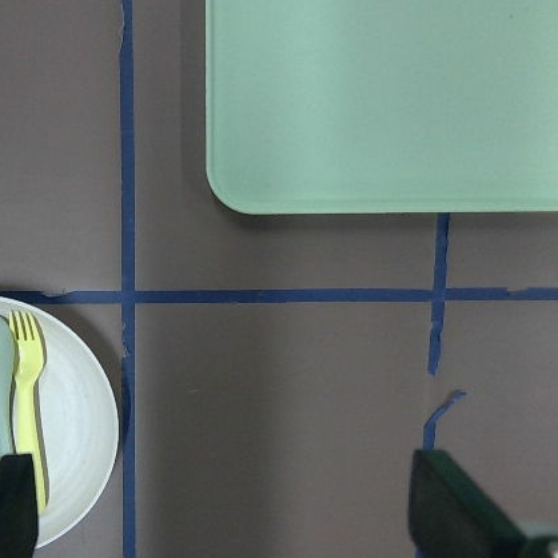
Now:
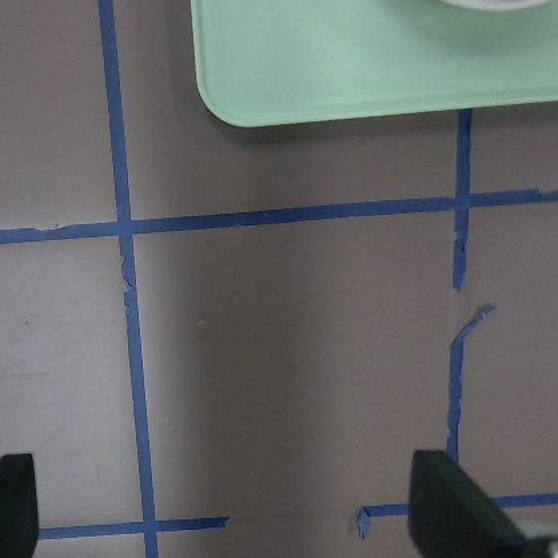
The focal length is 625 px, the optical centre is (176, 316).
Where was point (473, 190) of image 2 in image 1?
[449, 284]
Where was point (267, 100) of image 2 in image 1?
[268, 191]
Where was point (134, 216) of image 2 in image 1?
[137, 287]
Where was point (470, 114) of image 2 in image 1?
[448, 217]
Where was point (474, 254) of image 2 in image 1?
[448, 342]
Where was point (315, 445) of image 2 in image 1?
[294, 514]
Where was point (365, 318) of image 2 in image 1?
[346, 396]
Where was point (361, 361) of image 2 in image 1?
[341, 436]
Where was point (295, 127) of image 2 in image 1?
[292, 216]
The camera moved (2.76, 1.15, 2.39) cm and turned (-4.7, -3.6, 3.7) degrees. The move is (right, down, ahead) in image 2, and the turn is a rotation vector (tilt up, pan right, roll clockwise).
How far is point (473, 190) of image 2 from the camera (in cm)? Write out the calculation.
In image 1: (449, 284)
Lens distortion: small
Corrected for the turn = (449, 284) rotated by (4.7, 3.6, -3.7) degrees = (495, 211)
Disparity in x = 495 - 473 = 22 px
Pixels from centre = 495 - 176 = 319 px
Depth = (focal length · move right - pixels from centre · move ahead) / disparity = (625 · 2.76 - 319 · 2.39) / 22 = (1725 - 762.41) / 22 = 962.59 / 22 = 43.8 cm
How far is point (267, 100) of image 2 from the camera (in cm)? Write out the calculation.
In image 1: (268, 191)
Lens distortion: small
Corrected for the turn = (268, 191) rotated by (4.7, 3.6, -3.7) degrees = (301, 128)
Disparity in x = 301 - 267 = 34 px
Pixels from centre = 301 - 176 = 125 px
Depth = (focal length · move right - pixels from centre · move ahead) / disparity = (625 · 2.76 - 125 · 2.39) / 34 = (1725 - 298.75) / 34 = 1426.25 / 34 = 41.9 cm
